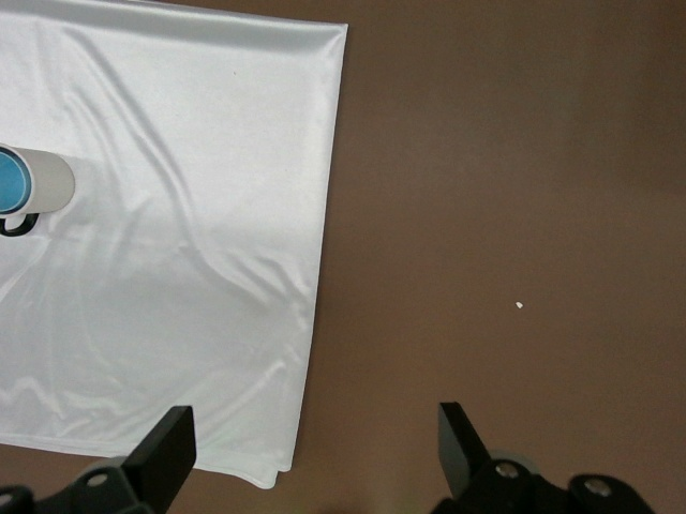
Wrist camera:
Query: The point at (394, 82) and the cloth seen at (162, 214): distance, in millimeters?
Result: Around 382 millimeters.
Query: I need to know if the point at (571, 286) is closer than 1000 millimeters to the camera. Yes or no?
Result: Yes
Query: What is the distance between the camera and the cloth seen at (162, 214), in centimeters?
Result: 60.8 centimeters from the camera.
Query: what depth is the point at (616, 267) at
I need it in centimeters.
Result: 59.7 centimeters from the camera.
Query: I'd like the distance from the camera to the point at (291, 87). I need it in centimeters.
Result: The point at (291, 87) sits about 57.0 centimeters away.
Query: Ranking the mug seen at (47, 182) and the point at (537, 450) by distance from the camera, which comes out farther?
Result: Looks like the point at (537, 450).
